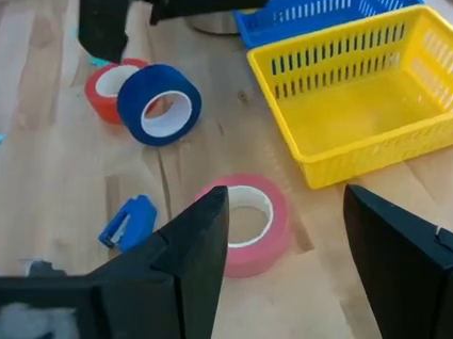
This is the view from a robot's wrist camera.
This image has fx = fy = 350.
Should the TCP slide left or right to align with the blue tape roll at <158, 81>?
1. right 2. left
2
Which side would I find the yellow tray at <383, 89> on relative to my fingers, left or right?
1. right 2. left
1
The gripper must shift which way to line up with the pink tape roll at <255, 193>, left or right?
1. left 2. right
1
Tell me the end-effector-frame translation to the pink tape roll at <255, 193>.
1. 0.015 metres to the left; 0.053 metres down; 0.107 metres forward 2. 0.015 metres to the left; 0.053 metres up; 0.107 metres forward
1
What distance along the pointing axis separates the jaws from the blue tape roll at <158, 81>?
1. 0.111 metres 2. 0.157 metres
2
